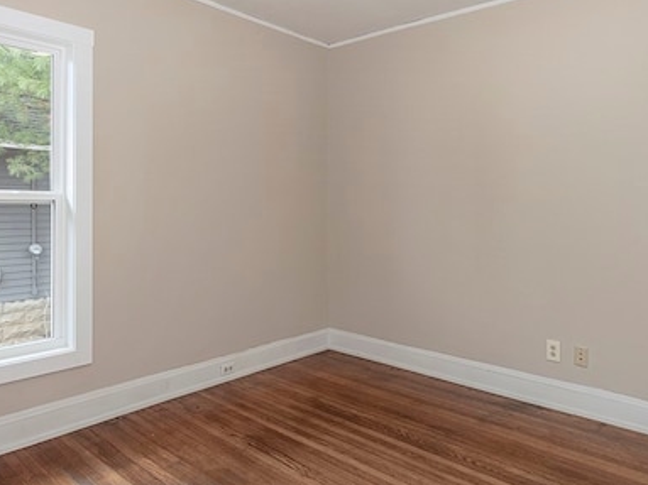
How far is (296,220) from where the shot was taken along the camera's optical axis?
417 centimetres

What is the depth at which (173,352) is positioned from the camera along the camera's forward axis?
337cm

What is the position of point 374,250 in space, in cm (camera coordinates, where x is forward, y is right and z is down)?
(412, 41, 6)

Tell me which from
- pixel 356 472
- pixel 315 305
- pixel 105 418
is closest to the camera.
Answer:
pixel 356 472

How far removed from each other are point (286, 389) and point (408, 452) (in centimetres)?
110

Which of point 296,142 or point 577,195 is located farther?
point 296,142

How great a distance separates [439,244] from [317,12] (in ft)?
6.16

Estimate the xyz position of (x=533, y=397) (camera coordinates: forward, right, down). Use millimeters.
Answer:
(3296, 1323, 972)

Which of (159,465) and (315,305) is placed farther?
(315,305)

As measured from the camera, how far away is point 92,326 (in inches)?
117

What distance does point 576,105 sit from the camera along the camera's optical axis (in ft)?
9.89

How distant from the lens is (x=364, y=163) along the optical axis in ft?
13.5

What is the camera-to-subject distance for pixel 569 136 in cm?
305

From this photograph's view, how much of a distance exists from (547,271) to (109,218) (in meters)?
2.66

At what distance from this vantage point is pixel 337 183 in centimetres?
432

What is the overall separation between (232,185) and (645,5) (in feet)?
9.01

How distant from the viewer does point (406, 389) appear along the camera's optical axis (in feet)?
11.7

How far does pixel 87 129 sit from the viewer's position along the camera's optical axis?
284 centimetres

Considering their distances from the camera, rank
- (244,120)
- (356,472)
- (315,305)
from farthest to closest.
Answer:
(315,305) → (244,120) → (356,472)

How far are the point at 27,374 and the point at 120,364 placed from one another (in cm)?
52

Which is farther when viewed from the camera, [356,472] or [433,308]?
[433,308]

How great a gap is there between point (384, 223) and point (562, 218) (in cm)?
134

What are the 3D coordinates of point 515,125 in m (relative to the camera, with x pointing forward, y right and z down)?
(3.27, 1.24, -0.76)
